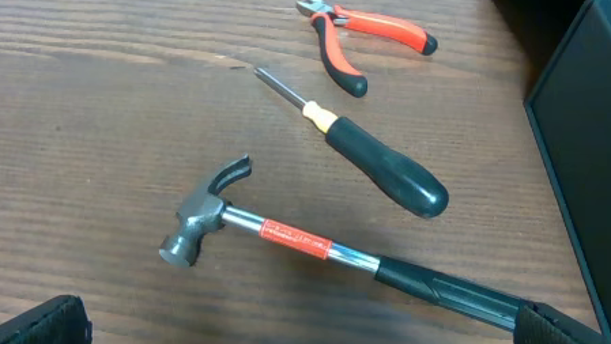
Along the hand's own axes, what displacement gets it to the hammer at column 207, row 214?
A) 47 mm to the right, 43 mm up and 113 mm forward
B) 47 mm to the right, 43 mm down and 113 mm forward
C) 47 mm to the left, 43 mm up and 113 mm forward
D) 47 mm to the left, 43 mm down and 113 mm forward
D
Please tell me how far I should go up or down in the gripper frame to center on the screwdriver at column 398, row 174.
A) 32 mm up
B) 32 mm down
B
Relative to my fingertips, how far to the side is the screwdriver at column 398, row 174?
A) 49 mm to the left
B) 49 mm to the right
B
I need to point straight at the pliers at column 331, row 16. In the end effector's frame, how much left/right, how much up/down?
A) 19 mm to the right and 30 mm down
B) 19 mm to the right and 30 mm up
B
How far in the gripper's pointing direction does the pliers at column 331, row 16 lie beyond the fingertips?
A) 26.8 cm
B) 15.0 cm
A
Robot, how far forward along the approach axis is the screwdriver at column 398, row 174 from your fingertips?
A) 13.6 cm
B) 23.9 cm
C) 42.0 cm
A
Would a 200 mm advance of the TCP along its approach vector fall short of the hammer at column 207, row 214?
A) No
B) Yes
A
